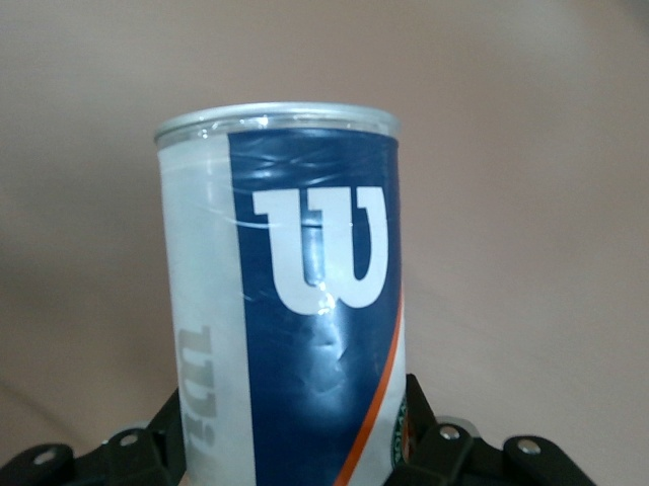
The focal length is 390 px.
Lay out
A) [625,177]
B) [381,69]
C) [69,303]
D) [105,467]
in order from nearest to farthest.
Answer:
[105,467] < [69,303] < [381,69] < [625,177]

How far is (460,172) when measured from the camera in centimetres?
25.5

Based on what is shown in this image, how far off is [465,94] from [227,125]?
205mm

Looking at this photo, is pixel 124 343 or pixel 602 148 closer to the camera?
pixel 124 343

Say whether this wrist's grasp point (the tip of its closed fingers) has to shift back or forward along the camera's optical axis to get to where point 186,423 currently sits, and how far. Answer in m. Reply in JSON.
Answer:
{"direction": "back", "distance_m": 0.045}

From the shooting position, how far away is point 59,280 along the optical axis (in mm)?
224

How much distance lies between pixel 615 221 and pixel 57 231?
358 millimetres

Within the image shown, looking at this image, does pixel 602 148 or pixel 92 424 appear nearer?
pixel 92 424

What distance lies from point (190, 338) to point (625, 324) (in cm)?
29.5

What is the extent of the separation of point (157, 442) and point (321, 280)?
0.07 metres

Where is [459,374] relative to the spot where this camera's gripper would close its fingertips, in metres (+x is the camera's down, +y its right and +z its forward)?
(0.025, 0.098, 0.092)

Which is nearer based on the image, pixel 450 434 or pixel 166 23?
pixel 450 434

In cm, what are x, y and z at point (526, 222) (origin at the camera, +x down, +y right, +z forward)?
(-1.5, 13.4, 26.1)

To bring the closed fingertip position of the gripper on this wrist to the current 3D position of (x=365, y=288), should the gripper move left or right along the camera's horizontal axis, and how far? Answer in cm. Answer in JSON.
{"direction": "right", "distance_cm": 2.2}

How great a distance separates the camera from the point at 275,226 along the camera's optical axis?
103 mm

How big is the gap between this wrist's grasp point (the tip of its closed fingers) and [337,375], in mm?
62

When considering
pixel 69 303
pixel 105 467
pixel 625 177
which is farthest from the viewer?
pixel 625 177

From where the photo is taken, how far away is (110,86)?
0.746 ft

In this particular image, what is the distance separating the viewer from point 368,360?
113mm

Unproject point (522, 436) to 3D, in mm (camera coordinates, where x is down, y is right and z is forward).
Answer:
(52, 53, 106)

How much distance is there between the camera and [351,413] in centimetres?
11.0

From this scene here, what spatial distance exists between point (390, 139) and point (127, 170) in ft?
0.58

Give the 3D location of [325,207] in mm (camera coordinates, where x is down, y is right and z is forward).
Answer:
(-10, -1, 105)

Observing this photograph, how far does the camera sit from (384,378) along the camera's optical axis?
11.7cm

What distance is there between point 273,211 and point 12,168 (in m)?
0.21

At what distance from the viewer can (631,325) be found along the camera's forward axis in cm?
27.1

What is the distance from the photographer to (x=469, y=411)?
0.841 ft
